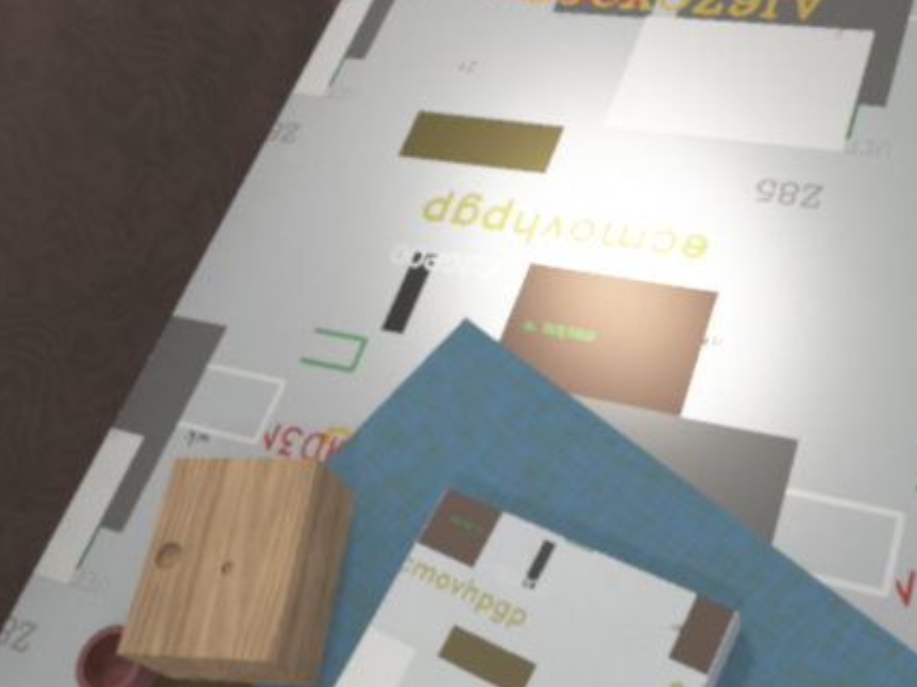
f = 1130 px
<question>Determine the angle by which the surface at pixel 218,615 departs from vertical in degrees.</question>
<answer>90 degrees</answer>
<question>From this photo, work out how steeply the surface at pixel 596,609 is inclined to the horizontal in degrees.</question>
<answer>0 degrees</answer>
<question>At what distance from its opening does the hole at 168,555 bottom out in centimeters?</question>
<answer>0.5 cm</answer>
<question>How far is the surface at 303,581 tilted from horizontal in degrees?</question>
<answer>90 degrees</answer>
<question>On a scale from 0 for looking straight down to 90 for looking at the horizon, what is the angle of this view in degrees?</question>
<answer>36 degrees</answer>
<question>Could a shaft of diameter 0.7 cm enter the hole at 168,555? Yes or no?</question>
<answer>yes</answer>
